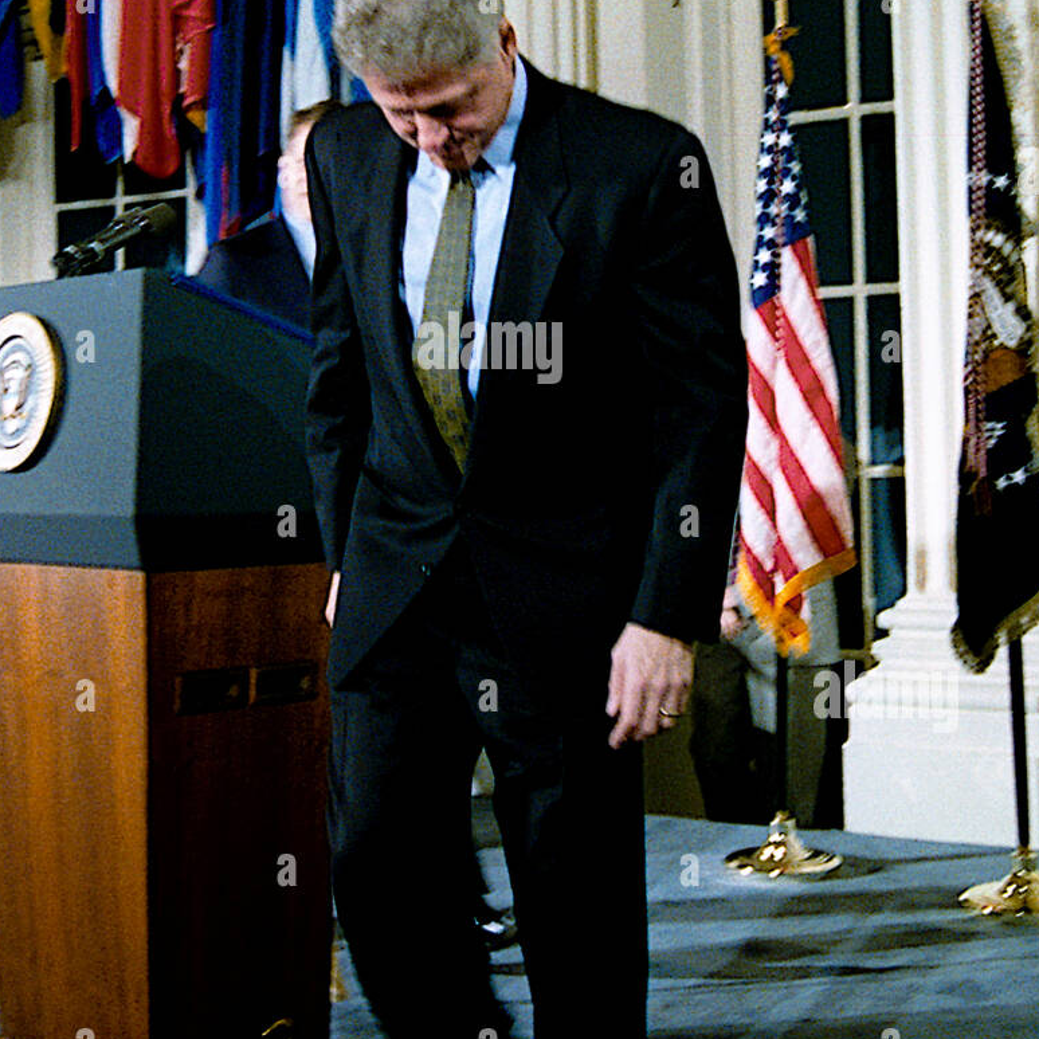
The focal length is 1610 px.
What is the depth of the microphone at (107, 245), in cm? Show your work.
Edge pixels: (55, 273), (175, 207)
Actual span parallel to the image plane ≈ 17.9 cm
Apparent span = sqrt((175 - 55)^2 + (273 - 207)^2) = 137 px
Distance = focal length * actual span / apparent span = 1610 * 17.9 / 137 = 210.4 cm
